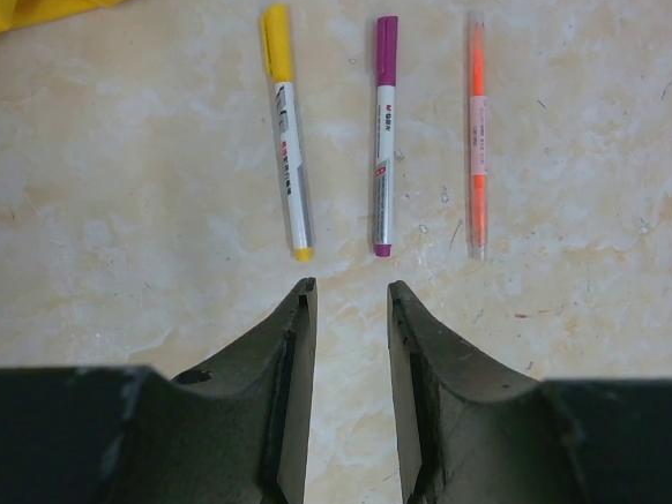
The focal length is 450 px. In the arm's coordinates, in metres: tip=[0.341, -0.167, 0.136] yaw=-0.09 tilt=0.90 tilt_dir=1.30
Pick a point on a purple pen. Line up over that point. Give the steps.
Purple pen: pixel (387, 25)
Spot straight below the gripper: (313, 270)
Offset right in the image ~ 0.041 m
Offset up in the image ~ 0.139 m
Image right, in the arm's axes = (cos(yaw), sin(yaw)) = (cos(-0.09), sin(-0.09)) = (0.996, -0.090)
Image up, in the arm's axes = (-sin(yaw), cos(yaw)) = (0.090, 0.996)
Move = offset right * image right + offset up * image up = 0.041 * (0.996, -0.090) + 0.139 * (0.090, 0.996) = (0.053, 0.135) m
Target = tip + move = (0.341, -0.167) + (0.053, 0.135) = (0.394, -0.032) m
Length of the move = sqrt(0.053**2 + 0.135**2) = 0.145 m
Lined up to begin with (within 0.02 m)? 0.145 >= 0.02, so no
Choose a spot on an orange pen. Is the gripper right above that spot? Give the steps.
Orange pen: pixel (477, 102)
Spot straight below the gripper: (313, 270)
Offset right in the image ~ 0.099 m
Offset up in the image ~ 0.101 m
Image right, in the arm's axes = (cos(yaw), sin(yaw)) = (cos(-0.09), sin(-0.09)) = (0.996, -0.090)
Image up, in the arm's axes = (-sin(yaw), cos(yaw)) = (0.090, 0.996)
Move = offset right * image right + offset up * image up = 0.099 * (0.996, -0.090) + 0.101 * (0.090, 0.996) = (0.108, 0.092) m
Target = tip + move = (0.341, -0.167) + (0.108, 0.092) = (0.449, -0.075) m
Length of the move = sqrt(0.108**2 + 0.092**2) = 0.142 m
Lined up (within 0.02 m)? 0.142 >= 0.02, so no
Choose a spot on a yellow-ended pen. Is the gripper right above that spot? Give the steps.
Yellow-ended pen: pixel (277, 44)
Spot straight below the gripper: (313, 270)
Offset right in the image ~ -0.021 m
Offset up in the image ~ 0.125 m
Image right, in the arm's axes = (cos(yaw), sin(yaw)) = (cos(-0.09), sin(-0.09)) = (0.996, -0.090)
Image up, in the arm's axes = (-sin(yaw), cos(yaw)) = (0.090, 0.996)
Move = offset right * image right + offset up * image up = -0.021 * (0.996, -0.090) + 0.125 * (0.090, 0.996) = (-0.010, 0.126) m
Target = tip + move = (0.341, -0.167) + (-0.010, 0.126) = (0.331, -0.041) m
Length of the move = sqrt((-0.010)**2 + 0.126**2) = 0.126 m
Lined up (within 0.02 m)? 0.126 >= 0.02, so no
